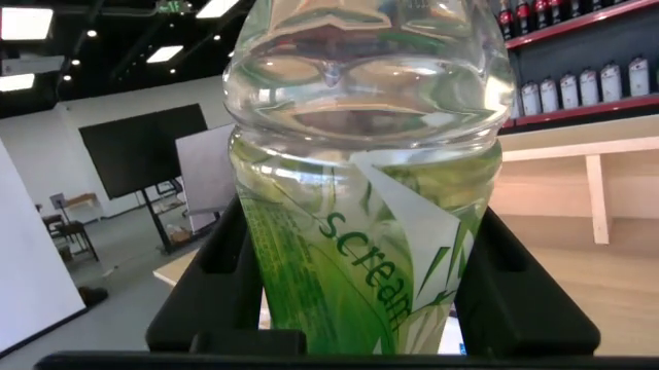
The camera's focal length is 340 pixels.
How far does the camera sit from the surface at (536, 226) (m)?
Its depth is about 0.666 meters.
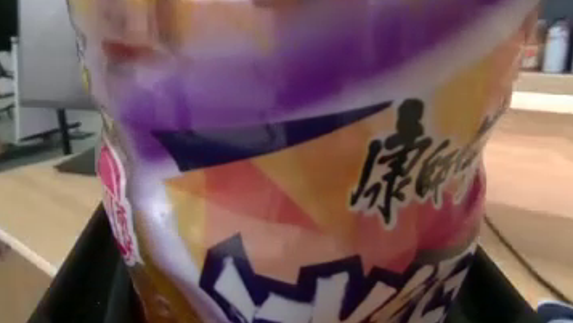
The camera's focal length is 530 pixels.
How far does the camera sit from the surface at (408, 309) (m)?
Its depth is about 0.077 meters.
